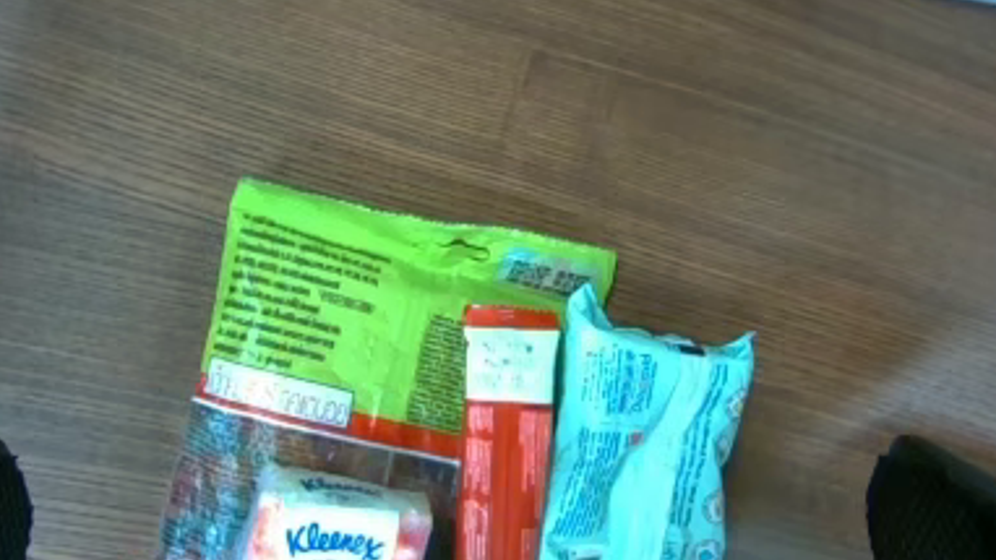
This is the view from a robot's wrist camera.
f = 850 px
<question>Seen from the reverse side of a transparent slide of this photo, which side of the pale teal plastic packet located at <650, 389> is the green packet located at <350, 280> on: left or right?</question>
<answer>Right.</answer>
<question>Which direction, left or right, in the image should the green packet located at <350, 280> be carried to place it onto the pale teal plastic packet located at <650, 389>?</question>
<answer>Right.</answer>
